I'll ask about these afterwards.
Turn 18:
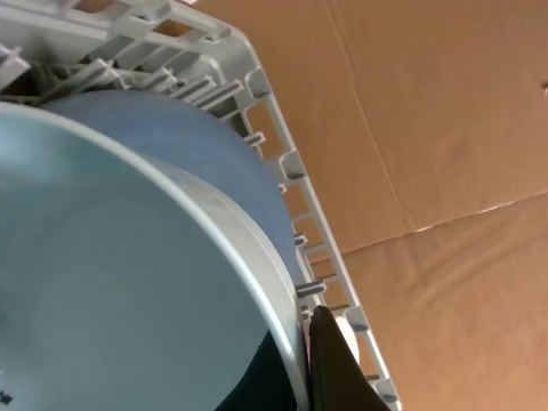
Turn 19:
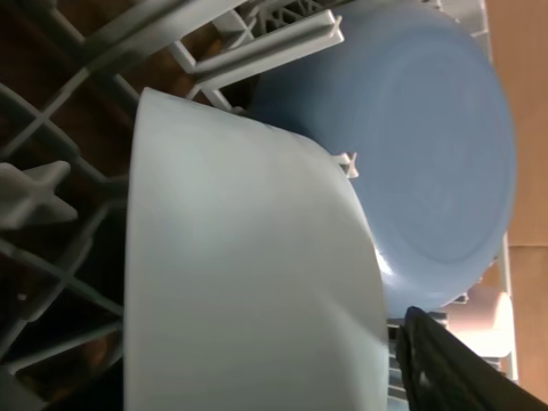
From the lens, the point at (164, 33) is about 0.12 m away.
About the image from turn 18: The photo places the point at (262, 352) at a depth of 0.07 m.
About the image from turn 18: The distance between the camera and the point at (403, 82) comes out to 0.43 m.
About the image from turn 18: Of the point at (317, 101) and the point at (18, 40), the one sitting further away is the point at (317, 101).
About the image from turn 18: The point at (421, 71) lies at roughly 0.42 m from the camera.
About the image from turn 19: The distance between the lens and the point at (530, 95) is 0.43 m.
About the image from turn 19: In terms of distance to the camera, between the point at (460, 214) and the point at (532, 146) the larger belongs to the point at (532, 146).
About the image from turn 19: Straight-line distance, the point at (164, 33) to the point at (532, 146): 0.47 m.
